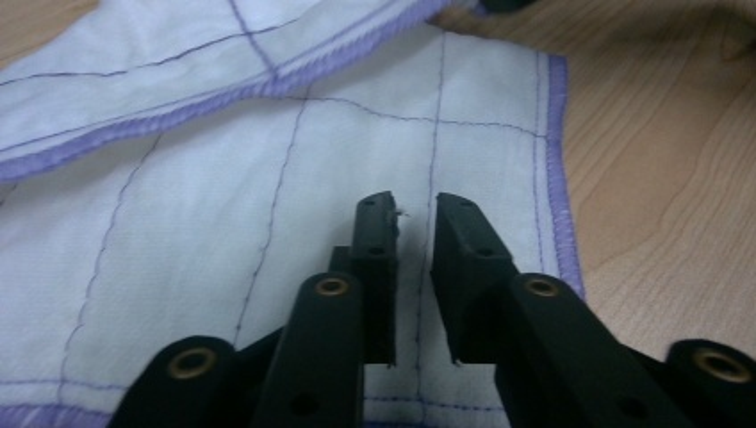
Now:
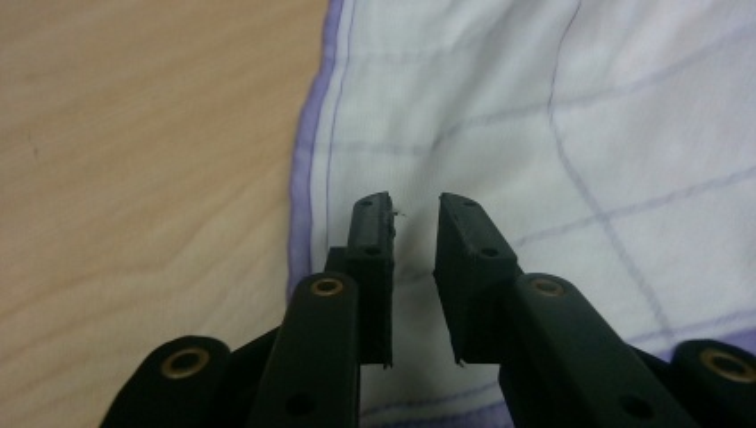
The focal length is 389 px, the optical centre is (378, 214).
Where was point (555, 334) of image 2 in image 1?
on the gripper
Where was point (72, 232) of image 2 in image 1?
out of view
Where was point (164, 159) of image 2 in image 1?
out of view
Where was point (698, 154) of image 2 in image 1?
hidden
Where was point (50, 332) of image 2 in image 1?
out of view
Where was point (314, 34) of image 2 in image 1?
out of view
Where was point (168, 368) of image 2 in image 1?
on the gripper
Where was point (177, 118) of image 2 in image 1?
out of view
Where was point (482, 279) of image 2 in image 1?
on the gripper
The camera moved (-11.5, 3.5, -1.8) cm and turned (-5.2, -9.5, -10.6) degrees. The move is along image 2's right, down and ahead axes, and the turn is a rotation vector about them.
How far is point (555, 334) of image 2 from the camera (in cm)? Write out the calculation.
Match in image 1: it moves with the camera, so can't triangulate
Depth ≈ 5.8 cm
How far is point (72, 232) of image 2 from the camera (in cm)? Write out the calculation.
Match in image 1: out of view, so can't triangulate
Depth ≈ 12.9 cm
